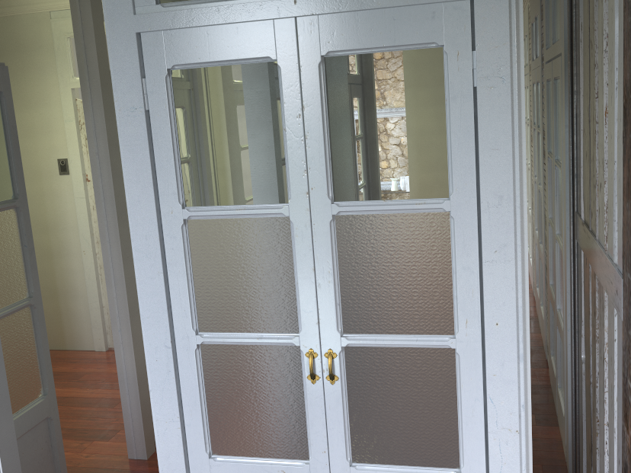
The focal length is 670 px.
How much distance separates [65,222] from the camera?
564 cm

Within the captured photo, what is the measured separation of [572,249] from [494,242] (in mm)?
1103

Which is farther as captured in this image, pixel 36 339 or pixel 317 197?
pixel 36 339

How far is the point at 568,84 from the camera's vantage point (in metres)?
2.81

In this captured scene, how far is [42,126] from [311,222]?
4.12m

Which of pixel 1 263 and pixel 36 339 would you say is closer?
pixel 1 263

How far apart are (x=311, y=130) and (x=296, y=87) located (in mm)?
136

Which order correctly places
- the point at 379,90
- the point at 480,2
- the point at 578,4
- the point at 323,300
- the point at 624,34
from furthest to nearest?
1. the point at 578,4
2. the point at 323,300
3. the point at 379,90
4. the point at 480,2
5. the point at 624,34

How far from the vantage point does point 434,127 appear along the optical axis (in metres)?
1.97

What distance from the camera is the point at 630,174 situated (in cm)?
166

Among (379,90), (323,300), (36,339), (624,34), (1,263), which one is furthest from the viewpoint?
(36,339)

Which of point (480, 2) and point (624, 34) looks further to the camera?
point (480, 2)

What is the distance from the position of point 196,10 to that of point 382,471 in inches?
62.4

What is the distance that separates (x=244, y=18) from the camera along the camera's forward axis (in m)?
2.03

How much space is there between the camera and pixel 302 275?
7.09 feet

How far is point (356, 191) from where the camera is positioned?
2.08 meters

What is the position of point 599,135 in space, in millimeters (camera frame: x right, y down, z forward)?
(936, -332, 2187)

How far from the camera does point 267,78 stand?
2.07 metres

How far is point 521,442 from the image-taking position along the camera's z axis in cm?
209

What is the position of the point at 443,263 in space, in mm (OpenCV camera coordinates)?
(390, 81, 2052)

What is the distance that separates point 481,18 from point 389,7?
26 cm

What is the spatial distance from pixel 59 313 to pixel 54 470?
9.52 feet

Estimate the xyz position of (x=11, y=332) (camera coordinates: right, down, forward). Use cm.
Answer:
(-127, 40, 287)
